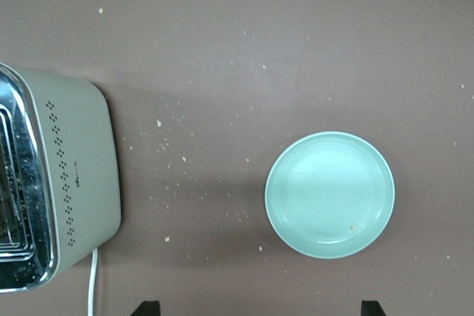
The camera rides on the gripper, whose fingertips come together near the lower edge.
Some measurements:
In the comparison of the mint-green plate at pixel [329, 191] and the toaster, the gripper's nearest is the toaster.
